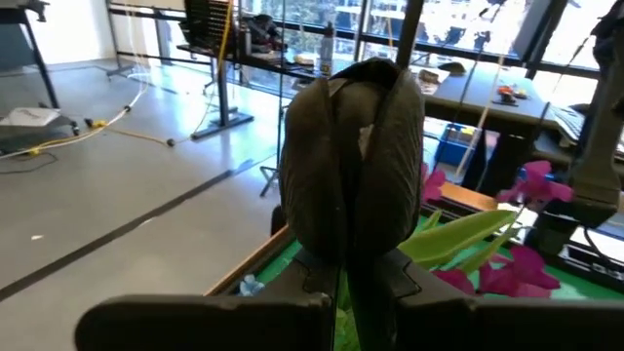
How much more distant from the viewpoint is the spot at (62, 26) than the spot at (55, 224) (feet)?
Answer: About 6.0 feet.
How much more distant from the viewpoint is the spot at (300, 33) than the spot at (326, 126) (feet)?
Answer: About 11.0 feet.
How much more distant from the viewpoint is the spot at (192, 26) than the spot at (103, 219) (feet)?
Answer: About 1.3 feet.
